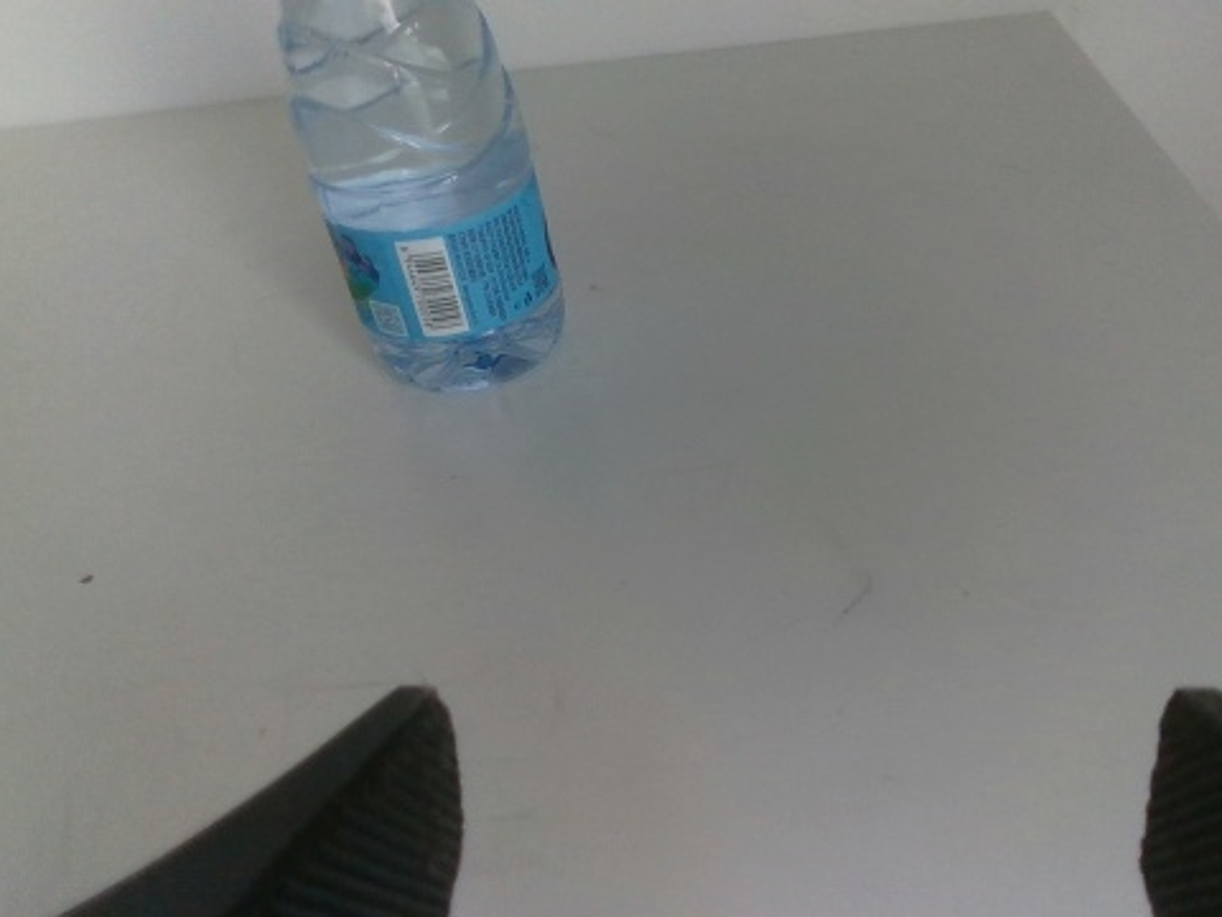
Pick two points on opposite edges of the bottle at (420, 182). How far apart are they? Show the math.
Real size: about 6.3 cm
Edges: (325, 210), (528, 152)
Apparent size = sqrt((528 - 325)^2 + (210 - 152)^2) = 211 px
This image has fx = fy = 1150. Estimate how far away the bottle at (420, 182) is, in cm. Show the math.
Depth = focal length * real size / apparent size = 1150 * 6.3 / 211 = 34.3 cm
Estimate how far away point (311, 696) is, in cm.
28.3
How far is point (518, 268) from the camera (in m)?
0.364
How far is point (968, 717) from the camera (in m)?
0.261
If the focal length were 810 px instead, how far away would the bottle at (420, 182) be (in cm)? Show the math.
Depth = focal length * real size / apparent size = 810 * 6.3 / 211 = 24.2 cm
